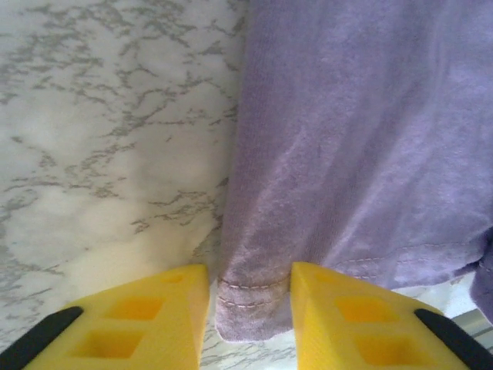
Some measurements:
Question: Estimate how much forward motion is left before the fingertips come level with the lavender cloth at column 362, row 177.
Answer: 1.0 centimetres

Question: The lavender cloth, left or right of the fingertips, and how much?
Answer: 3.3 centimetres to the right

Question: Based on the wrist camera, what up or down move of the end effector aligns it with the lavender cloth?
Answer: 3.1 centimetres up

